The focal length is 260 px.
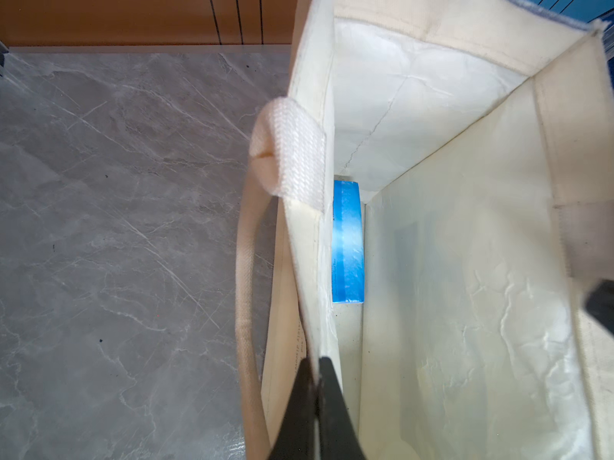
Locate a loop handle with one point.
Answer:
(246,279)

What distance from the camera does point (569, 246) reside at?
0.141 metres

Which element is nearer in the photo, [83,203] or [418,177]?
[418,177]

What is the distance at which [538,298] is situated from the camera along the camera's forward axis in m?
0.159

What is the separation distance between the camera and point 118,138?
0.381 meters

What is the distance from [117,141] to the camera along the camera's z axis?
380 millimetres

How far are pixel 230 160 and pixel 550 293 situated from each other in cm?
38.2

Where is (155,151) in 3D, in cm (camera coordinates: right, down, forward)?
(-21.8, -10.7, 38.3)

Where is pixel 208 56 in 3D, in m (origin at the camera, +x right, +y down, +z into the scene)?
(-0.160, -0.266, 0.425)

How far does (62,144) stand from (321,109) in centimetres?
44.1

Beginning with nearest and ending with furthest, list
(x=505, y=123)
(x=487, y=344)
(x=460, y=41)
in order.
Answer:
(x=460, y=41) < (x=505, y=123) < (x=487, y=344)

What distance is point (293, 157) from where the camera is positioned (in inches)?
3.67

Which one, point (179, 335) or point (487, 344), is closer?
point (487, 344)

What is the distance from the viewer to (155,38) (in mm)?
429

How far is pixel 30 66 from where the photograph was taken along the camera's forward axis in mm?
389

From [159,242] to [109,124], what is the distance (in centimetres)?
18.4

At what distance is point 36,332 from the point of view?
323 millimetres

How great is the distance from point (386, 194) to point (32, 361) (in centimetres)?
45.9
